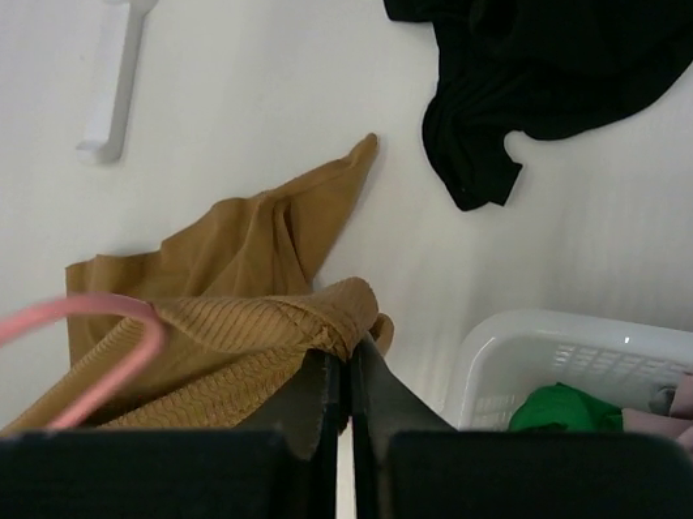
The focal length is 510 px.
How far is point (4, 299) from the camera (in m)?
0.510
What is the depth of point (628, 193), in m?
0.345
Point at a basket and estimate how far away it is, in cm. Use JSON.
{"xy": [520, 351], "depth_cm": 26.9}
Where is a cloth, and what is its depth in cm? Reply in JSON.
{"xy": [560, 47], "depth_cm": 29.7}
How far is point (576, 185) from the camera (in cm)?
35.6
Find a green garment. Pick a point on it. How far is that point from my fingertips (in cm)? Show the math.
Where the fingertips would meet: at (346, 342), depth ≈ 14.9 cm
Green garment: at (554, 407), depth ≈ 29.0 cm
Ahead = object depth - fingertip depth = 29.0 - 14.9 = 14.1 cm
Right of the fingertips ≈ 11.7 cm
Down from the fingertips ≈ 5.6 cm
Distance = sqrt(ahead^2 + right^2 + down^2) = sqrt(14.1^2 + 11.7^2 + 5.6^2) = 19.2 cm
